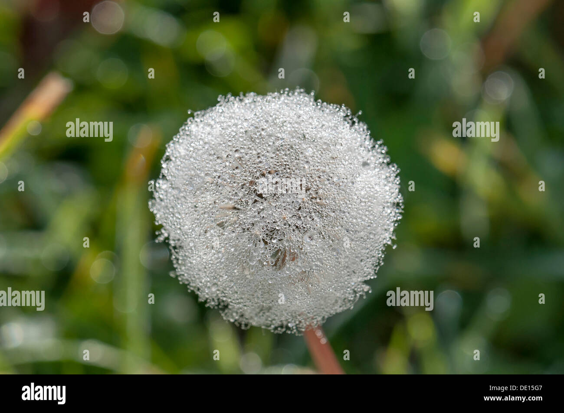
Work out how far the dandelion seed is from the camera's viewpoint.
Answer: about 5 inches
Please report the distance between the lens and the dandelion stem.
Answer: about 6 inches
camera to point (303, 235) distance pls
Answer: about 5 inches
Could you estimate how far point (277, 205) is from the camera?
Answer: about 5 inches
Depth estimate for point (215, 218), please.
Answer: about 5 inches
